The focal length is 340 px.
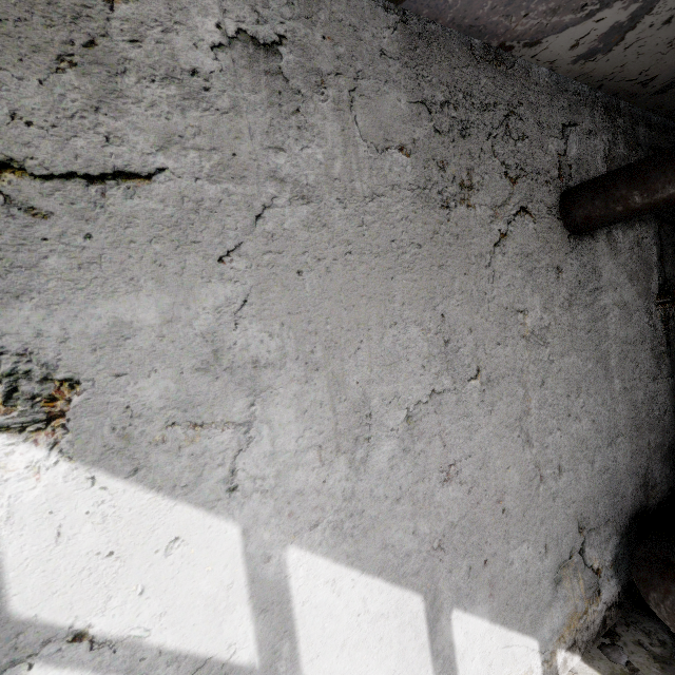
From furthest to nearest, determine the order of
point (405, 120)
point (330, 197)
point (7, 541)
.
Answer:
point (405, 120) > point (330, 197) > point (7, 541)

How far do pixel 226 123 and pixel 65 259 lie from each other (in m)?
1.32

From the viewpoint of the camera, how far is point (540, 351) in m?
3.78

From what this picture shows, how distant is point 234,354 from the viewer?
2221 millimetres

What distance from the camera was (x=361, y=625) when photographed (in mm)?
2562

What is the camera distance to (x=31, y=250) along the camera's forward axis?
5.79 feet

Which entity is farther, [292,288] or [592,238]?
[592,238]

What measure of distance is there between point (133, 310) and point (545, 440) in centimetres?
414

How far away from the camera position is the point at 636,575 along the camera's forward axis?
3.69 metres

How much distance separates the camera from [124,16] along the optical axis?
2.02 meters

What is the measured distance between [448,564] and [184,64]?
4.33 metres

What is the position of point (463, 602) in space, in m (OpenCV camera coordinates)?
(1.14, 2.41, 3.06)

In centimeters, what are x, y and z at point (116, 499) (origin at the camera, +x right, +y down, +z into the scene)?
(-123, 90, 189)

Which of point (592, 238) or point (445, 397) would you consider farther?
point (592, 238)

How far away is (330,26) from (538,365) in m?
3.76

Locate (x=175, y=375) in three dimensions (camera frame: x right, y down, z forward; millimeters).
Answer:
(-985, 234, 2053)

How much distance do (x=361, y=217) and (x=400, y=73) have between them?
1.46 m

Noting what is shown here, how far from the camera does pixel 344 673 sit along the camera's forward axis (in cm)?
248

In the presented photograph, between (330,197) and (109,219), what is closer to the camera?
(109,219)

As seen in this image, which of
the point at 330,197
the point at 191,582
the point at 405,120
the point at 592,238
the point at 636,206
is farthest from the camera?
the point at 592,238

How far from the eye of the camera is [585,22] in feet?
11.5

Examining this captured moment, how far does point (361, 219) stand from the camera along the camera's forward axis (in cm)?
274

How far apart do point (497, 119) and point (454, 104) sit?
0.65 metres
